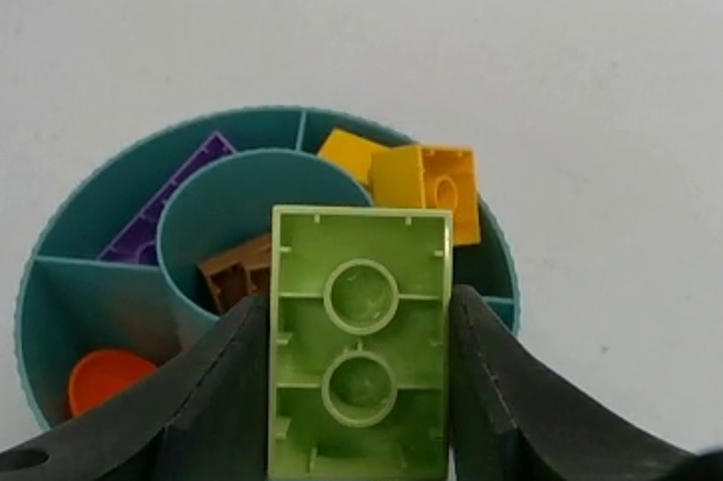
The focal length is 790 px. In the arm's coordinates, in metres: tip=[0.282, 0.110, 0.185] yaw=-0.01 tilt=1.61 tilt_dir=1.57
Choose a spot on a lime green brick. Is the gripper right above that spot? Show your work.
Lime green brick: pixel (360, 344)
Where the gripper would land: (363, 307)
Gap right in the image ~ -0.001 m
Gap up in the image ~ -0.013 m
Image right, in the arm's axes = (cos(yaw), sin(yaw)) = (cos(-0.01), sin(-0.01)) = (1.000, -0.010)
Image up, in the arm's axes = (-sin(yaw), cos(yaw)) = (0.010, 1.000)
Move = gap right * image right + gap up * image up = -0.001 * (1.000, -0.010) + (-0.013) * (0.010, 1.000) = (-0.001, -0.013) m
Goal = tip + move = (0.282, 0.110) + (-0.001, -0.013) = (0.281, 0.097) m
Length of the move = sqrt((-0.001)**2 + (-0.013)**2) = 0.013 m
Lined up (within 0.02 m)? 0.013 < 0.02, so yes
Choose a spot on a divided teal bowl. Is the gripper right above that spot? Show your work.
Divided teal bowl: pixel (50, 301)
Where the gripper would land: (363, 307)
Gap right in the image ~ -0.092 m
Gap up in the image ~ 0.051 m
Image right, in the arm's axes = (cos(yaw), sin(yaw)) = (cos(-0.01), sin(-0.01)) = (1.000, -0.010)
Image up, in the arm's axes = (-sin(yaw), cos(yaw)) = (0.010, 1.000)
Move = gap right * image right + gap up * image up = -0.092 * (1.000, -0.010) + 0.051 * (0.010, 1.000) = (-0.091, 0.052) m
Goal = tip + move = (0.282, 0.110) + (-0.091, 0.052) = (0.191, 0.162) m
Length of the move = sqrt((-0.091)**2 + 0.052**2) = 0.105 m
Lined up (within 0.02 m)? 0.105 >= 0.02, so no
